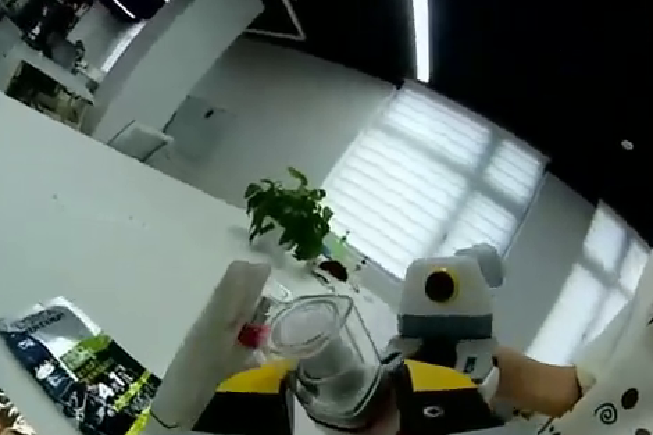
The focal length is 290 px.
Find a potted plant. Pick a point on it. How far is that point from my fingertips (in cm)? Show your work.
Where the fingertips would meet: at (338, 343), depth: about 12.4 cm
Potted plant: at (292, 213), depth: about 102.8 cm
Forward = object depth - fingertip depth = 102.8 - 12.4 = 90.4 cm
Right of the fingertips: about -18.0 cm
Down from the fingertips: about -11.0 cm
Distance = sqrt(forward^2 + right^2 + down^2) = sqrt(90.4^2 + (-18.0)^2 + (-11.0)^2) = 92.8 cm
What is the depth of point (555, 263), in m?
2.273
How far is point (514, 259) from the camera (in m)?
2.354
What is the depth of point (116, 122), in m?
1.941
